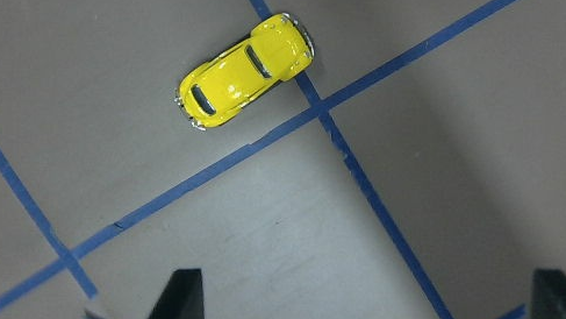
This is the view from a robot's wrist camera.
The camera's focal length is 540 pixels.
The true length of the car, not its pixel size, is 11 cm.
The width across the car works out to 4 cm.
The car appears at a camera distance of 39 cm.
